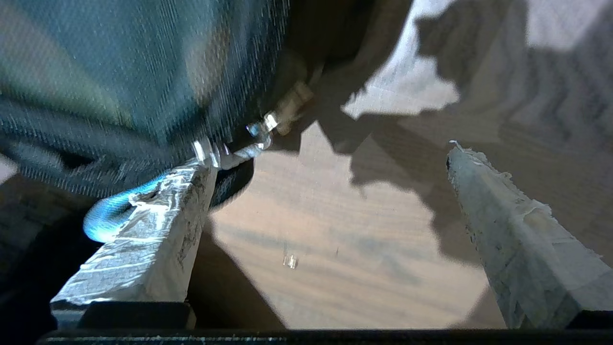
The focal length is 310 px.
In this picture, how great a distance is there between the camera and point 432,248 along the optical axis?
0.907 ft

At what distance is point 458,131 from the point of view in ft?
0.75

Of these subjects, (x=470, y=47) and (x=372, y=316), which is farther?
(x=372, y=316)

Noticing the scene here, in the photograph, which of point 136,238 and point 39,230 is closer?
point 136,238

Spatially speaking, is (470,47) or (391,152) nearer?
(470,47)

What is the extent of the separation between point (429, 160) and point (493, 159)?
0.04m

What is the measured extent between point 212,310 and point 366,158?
302 millimetres

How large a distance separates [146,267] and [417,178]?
22.3 cm

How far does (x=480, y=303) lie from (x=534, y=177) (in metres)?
0.13

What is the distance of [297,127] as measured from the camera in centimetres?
26.2

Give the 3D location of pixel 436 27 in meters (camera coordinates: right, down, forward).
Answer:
(0.086, -0.099, 0.206)

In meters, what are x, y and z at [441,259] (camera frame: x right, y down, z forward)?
(0.120, 0.077, 0.279)

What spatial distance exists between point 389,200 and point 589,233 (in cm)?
15.1

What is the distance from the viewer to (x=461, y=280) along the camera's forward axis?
0.28m

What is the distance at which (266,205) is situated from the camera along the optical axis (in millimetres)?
308

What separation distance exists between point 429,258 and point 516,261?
0.22 metres

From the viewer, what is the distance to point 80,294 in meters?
0.06

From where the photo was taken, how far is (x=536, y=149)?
0.22 m

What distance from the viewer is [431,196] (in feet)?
0.84

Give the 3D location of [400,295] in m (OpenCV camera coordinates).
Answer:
(0.092, 0.122, 0.312)

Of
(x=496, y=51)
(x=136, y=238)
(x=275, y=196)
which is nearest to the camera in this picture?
(x=136, y=238)

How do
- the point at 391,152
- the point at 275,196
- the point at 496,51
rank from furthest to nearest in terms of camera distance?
the point at 275,196 > the point at 391,152 > the point at 496,51

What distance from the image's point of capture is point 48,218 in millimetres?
272
